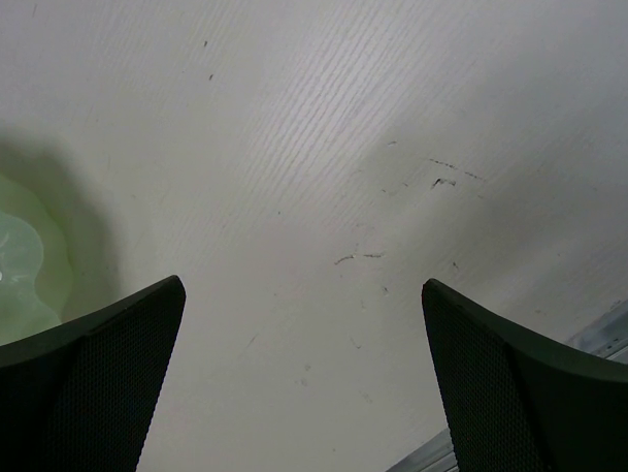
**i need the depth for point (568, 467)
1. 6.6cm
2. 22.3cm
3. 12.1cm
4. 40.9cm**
1

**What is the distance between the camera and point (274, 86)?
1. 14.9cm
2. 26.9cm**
2

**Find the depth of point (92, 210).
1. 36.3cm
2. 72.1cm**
1

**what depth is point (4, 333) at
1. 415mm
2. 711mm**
1

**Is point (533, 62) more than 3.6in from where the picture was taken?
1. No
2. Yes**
2

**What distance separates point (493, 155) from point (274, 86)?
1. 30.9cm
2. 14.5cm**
2

